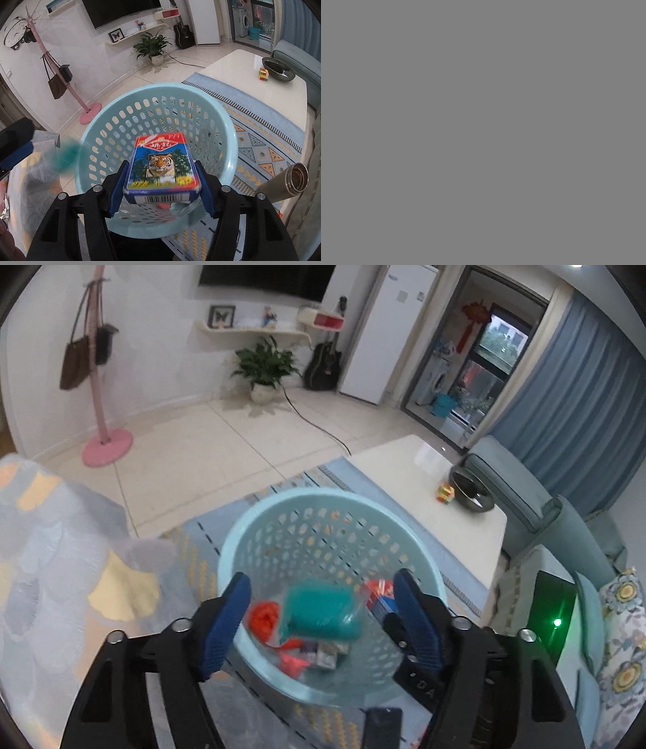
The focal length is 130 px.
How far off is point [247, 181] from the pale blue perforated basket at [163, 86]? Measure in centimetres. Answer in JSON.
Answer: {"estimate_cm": 36}
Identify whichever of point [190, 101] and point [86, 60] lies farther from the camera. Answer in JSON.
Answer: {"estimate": "point [86, 60]"}
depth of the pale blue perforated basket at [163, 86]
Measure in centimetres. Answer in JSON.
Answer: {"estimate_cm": 24}
